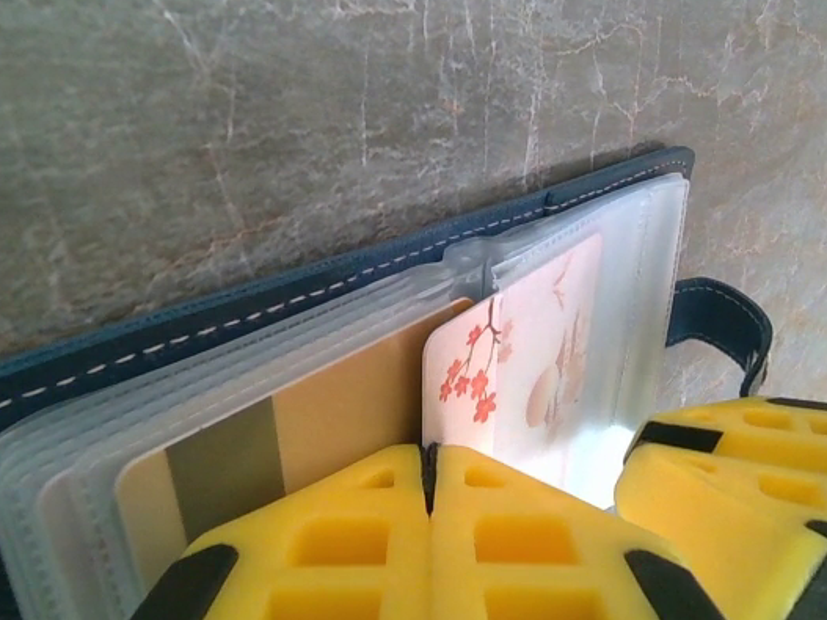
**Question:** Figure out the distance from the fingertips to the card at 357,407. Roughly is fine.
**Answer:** 2 cm

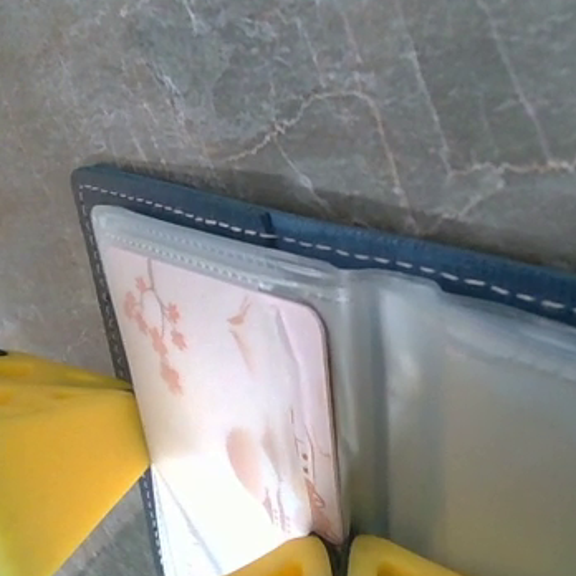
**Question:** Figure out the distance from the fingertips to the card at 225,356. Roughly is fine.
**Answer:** 4 cm

